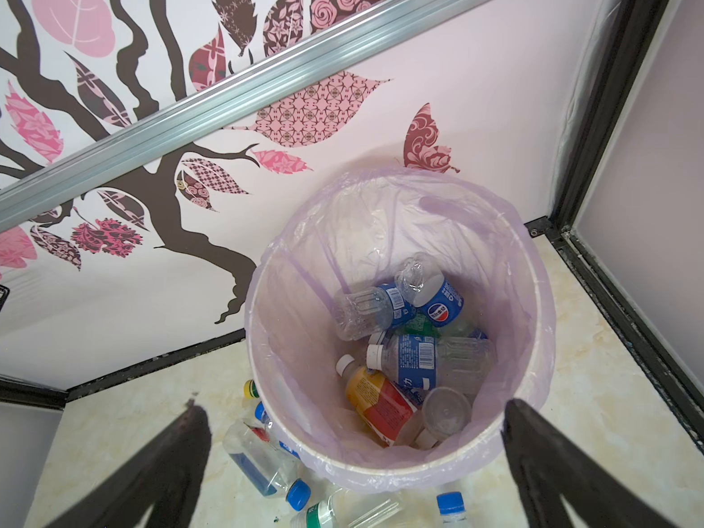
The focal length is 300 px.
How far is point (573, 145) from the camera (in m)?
0.477
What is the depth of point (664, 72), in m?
0.339
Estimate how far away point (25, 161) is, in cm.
33.8
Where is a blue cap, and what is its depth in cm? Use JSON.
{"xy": [449, 500], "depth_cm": 37.8}
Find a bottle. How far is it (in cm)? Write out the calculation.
Position in the image: (267, 465)
Opposite edges: (228, 429), (306, 503)
Span in pixels = sqrt((306 - 228)^2 + (503 - 429)^2) = 108 px
Real span: about 17.5 cm
Depth = focal length * real span / span in pixels = 300 * 17.5 / 108 = 48.6 cm
